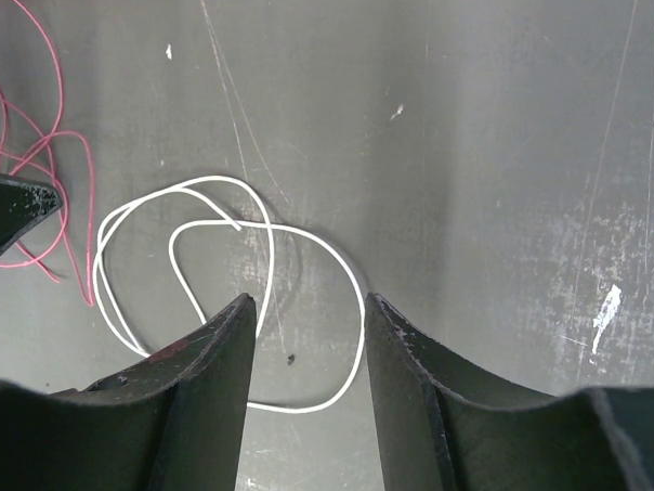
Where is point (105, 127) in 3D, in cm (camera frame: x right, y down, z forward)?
(-11.6, -6.2, 21.8)

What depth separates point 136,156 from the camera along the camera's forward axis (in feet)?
0.704

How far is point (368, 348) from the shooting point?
0.447 feet

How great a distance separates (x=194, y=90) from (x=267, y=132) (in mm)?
43

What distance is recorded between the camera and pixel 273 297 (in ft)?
0.662

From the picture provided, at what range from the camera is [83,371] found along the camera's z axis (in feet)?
0.833

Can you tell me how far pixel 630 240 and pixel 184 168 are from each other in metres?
0.189

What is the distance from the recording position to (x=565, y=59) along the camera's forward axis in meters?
0.148

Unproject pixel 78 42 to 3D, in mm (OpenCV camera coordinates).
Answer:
(-129, -105, 215)

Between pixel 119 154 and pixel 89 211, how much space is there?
4.0cm

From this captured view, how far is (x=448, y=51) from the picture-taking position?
0.159 metres

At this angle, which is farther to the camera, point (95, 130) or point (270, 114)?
point (95, 130)

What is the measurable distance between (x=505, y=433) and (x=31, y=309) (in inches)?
11.69

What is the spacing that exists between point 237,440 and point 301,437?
0.355ft

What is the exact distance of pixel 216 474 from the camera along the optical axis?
86mm

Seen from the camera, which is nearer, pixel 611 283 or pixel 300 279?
pixel 611 283

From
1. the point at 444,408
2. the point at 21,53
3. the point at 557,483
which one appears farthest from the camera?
the point at 21,53

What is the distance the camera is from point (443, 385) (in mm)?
73

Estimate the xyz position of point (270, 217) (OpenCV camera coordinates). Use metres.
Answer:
(-0.026, -0.013, 0.195)

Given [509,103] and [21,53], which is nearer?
[509,103]

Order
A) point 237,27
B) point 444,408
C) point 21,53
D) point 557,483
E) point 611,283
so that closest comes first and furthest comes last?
point 557,483
point 444,408
point 611,283
point 237,27
point 21,53

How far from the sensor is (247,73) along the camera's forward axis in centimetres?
18.7

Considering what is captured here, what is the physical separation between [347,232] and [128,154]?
0.123m
